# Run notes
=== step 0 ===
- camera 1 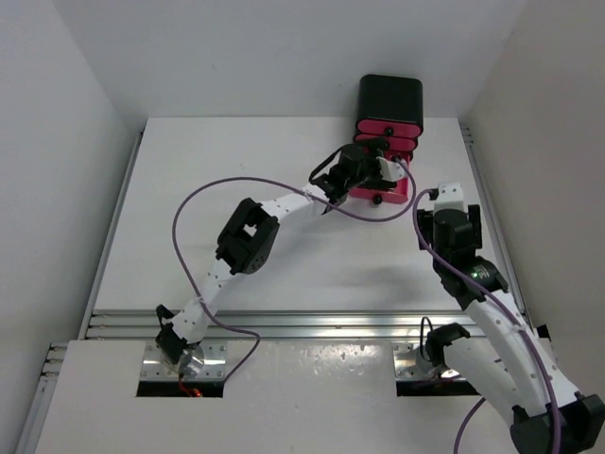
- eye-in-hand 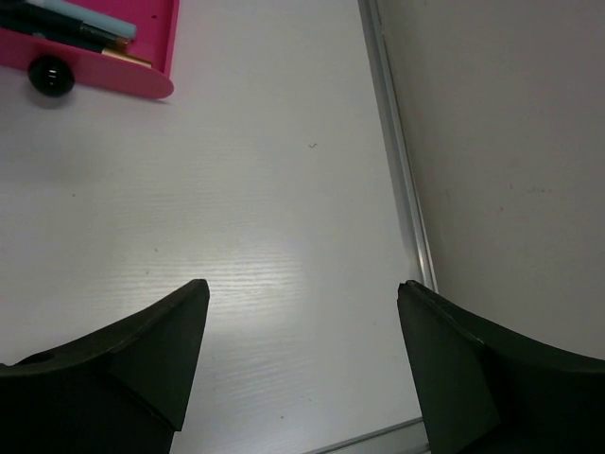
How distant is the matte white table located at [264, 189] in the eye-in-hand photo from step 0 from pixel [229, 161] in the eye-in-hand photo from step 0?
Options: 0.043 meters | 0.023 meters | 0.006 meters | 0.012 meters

0.043 meters

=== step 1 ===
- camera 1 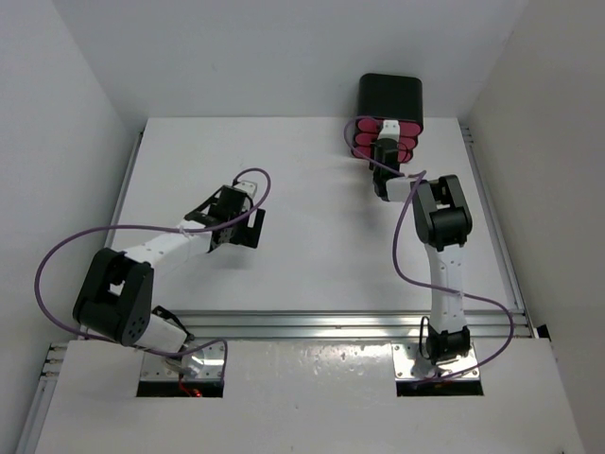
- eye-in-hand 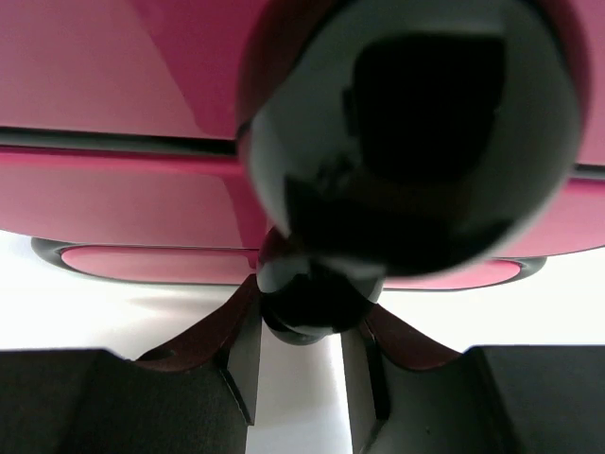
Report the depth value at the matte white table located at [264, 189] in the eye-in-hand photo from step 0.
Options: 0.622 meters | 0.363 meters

0.363 meters

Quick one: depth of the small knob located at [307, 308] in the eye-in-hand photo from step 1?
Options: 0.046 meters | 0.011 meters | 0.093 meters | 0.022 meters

0.093 meters

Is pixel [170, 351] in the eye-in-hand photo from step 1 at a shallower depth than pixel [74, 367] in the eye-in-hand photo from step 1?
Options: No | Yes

No

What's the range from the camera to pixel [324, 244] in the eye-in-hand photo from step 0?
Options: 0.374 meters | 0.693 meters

0.374 meters

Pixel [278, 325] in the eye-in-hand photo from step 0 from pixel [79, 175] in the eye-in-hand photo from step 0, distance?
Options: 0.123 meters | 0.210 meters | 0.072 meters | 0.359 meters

0.210 meters

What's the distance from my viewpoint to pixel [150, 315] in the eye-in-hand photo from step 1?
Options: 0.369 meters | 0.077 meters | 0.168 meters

0.168 meters

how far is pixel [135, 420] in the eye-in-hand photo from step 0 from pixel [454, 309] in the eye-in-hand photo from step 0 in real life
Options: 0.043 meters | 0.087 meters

0.087 meters

